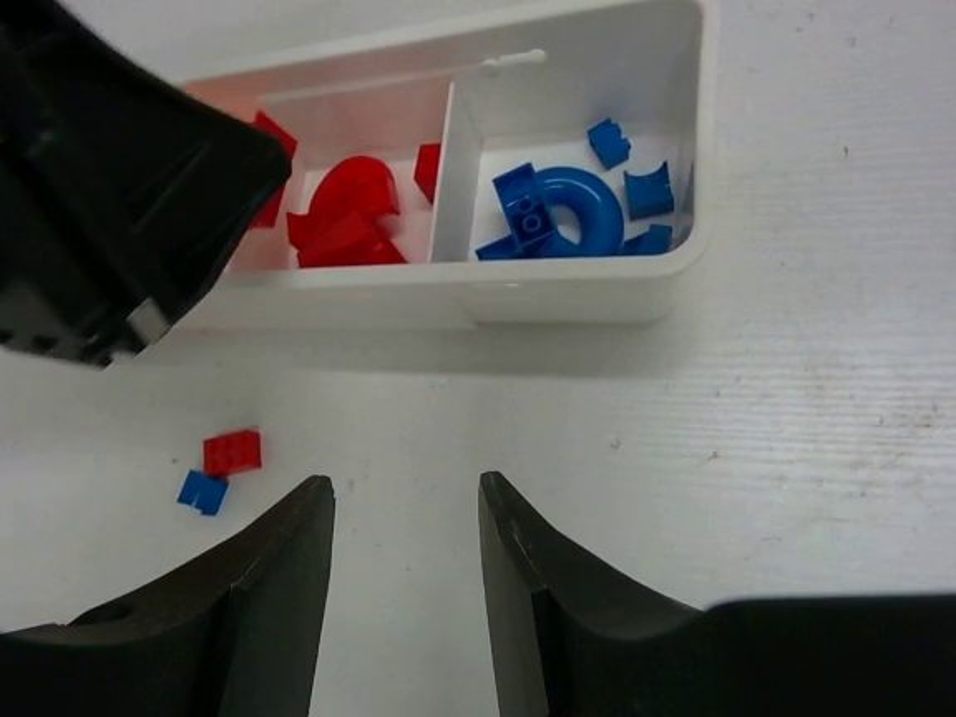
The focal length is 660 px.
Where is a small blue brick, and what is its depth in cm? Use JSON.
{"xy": [608, 140], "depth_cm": 24.6}
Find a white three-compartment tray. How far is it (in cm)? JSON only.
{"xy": [508, 87], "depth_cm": 24.1}
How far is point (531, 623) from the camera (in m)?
0.07
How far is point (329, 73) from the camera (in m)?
0.25
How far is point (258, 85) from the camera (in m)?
0.26
